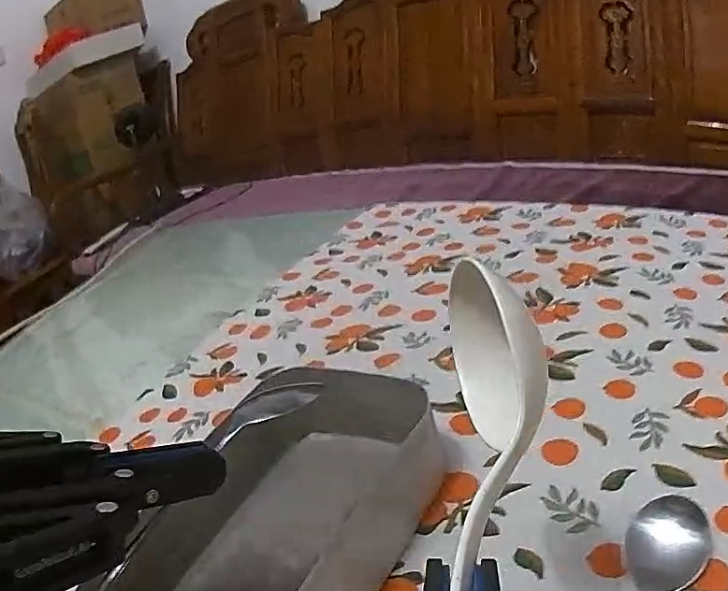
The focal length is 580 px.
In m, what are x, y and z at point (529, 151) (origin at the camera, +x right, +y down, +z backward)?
(0.367, -0.348, -1.285)

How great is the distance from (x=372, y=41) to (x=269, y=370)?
1.258 m

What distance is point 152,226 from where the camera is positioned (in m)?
1.672

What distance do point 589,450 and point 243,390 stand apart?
0.279 meters

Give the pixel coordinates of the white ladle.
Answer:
(496, 368)

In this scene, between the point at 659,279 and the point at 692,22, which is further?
the point at 692,22

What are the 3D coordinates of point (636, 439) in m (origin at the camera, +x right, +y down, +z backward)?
(0.156, 0.079, -0.297)

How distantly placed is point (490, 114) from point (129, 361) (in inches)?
40.84

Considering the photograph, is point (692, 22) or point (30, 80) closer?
point (692, 22)

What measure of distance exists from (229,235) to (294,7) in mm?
1047

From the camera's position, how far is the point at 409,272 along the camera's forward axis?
58.0 cm

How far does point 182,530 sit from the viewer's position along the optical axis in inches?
11.74

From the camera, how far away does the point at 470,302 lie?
0.168m

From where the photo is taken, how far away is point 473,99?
1346mm

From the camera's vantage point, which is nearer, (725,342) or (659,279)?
(725,342)

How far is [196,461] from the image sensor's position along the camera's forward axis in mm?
211

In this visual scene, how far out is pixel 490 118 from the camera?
1327 millimetres

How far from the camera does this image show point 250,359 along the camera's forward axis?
19.91 inches
